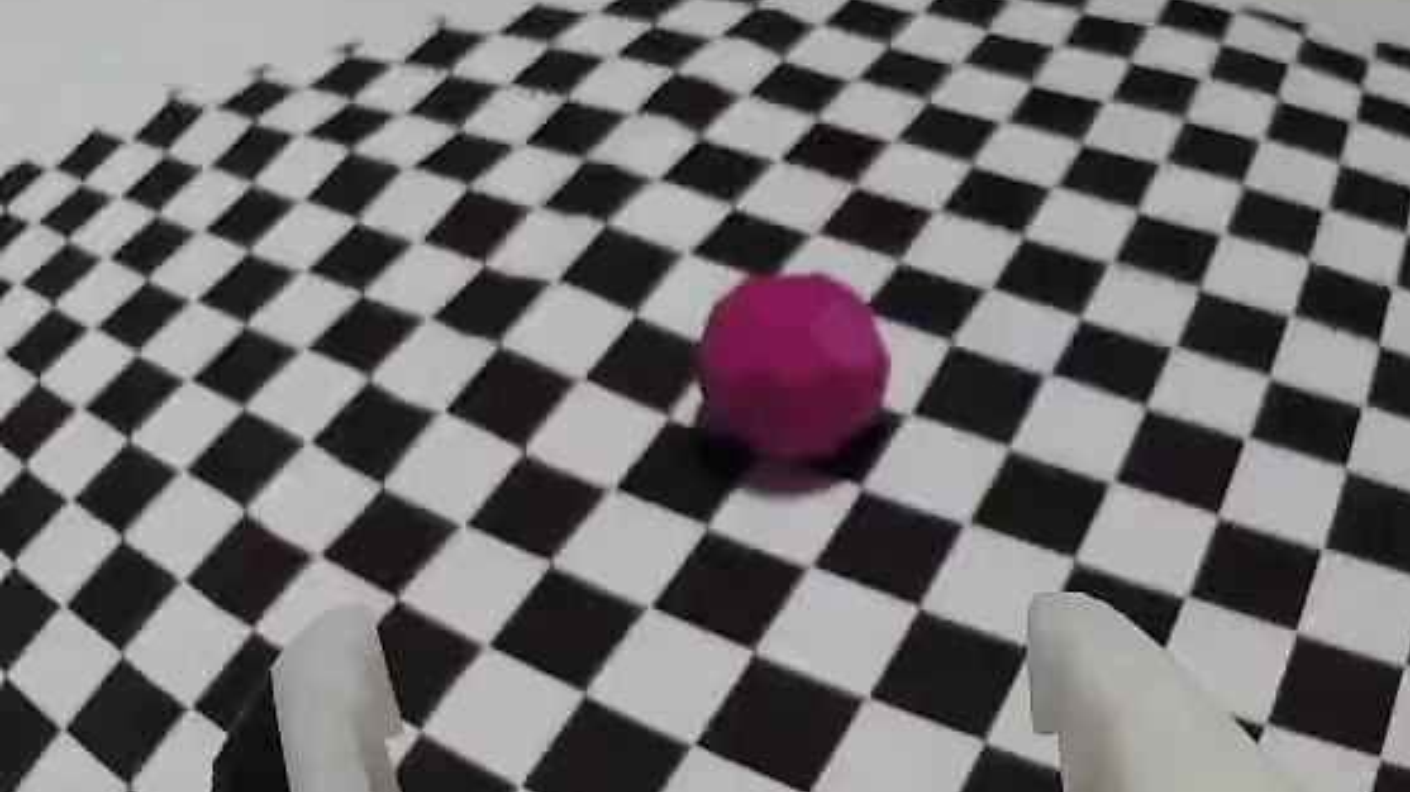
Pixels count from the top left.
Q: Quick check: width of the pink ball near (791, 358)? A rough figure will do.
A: about 3 centimeters
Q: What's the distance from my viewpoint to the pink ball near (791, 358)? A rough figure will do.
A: about 23 centimeters
